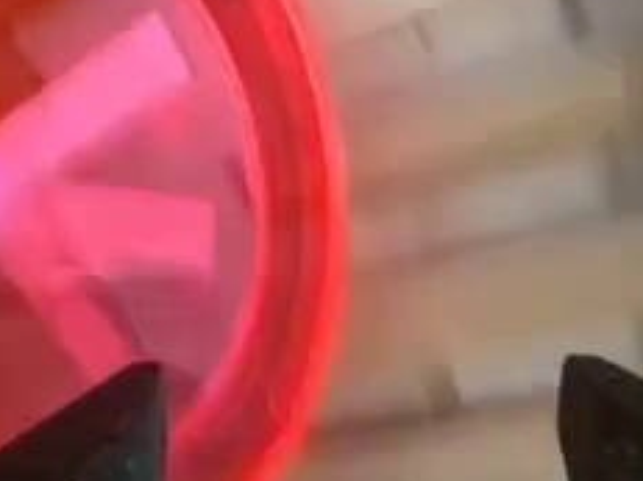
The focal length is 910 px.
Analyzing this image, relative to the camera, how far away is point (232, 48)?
152 millimetres

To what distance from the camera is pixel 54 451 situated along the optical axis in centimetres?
7.7

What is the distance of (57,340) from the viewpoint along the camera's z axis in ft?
0.564

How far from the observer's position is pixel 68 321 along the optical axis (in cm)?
17.1

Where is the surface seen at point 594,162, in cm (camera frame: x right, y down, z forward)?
(4.1, -1.2, 14.0)

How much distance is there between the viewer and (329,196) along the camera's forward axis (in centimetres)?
15.4

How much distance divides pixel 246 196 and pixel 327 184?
0.014 metres

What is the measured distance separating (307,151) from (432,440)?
5.4 centimetres

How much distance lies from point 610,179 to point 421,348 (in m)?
0.041

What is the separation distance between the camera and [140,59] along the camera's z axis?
158 millimetres

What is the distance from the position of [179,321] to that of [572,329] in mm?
68

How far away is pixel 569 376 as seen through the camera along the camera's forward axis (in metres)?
0.104

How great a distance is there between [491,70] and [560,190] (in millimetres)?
22

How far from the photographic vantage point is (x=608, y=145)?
13.9 cm

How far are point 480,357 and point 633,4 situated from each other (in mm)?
59

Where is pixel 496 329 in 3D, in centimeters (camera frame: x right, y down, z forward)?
(2.8, 1.5, 14.8)

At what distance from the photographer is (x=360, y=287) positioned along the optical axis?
15.5 cm

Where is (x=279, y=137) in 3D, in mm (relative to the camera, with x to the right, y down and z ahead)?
(-7, -17, 154)
